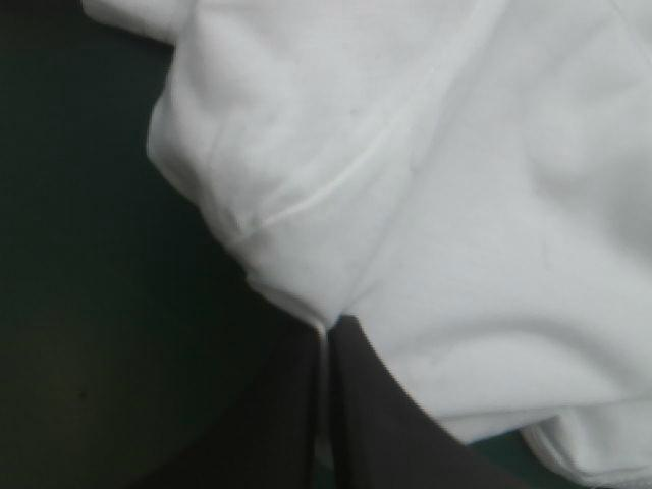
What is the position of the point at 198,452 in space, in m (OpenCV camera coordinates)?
(-0.016, 0.030, 0.066)

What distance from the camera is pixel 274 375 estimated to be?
3.49 inches

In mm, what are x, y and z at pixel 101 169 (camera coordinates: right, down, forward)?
(-67, -15, 155)

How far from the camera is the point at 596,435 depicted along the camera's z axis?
6.97 inches

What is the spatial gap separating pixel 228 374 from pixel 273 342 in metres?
0.02

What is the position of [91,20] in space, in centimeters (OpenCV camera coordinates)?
(-6.9, -5.9, 15.2)

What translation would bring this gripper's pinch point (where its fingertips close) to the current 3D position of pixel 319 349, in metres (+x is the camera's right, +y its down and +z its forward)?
(-0.002, -0.005, -0.016)

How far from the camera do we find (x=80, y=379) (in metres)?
0.16

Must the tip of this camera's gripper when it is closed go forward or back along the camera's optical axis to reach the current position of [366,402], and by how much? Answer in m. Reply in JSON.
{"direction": "back", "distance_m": 0.040}

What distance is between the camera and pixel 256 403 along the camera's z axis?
7.9 cm

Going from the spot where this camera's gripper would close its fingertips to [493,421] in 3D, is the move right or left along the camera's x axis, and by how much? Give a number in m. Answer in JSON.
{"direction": "right", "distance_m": 0.055}

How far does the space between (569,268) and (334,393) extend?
10.7 cm

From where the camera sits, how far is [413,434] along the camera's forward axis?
0.233 feet

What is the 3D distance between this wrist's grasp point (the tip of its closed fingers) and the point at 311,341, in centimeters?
2.0

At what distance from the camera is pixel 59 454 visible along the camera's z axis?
6.35 inches

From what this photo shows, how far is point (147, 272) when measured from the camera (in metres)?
0.16

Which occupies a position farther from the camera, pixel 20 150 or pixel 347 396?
pixel 20 150

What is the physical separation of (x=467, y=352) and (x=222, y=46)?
0.12 meters

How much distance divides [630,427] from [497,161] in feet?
0.34

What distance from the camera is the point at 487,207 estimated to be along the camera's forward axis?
0.17 m

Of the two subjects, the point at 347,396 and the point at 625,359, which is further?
the point at 625,359

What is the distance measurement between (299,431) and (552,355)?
12.1 centimetres

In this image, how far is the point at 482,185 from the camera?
16.6 centimetres

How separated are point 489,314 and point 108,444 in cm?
12.8

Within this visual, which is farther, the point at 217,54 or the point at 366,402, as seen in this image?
the point at 217,54
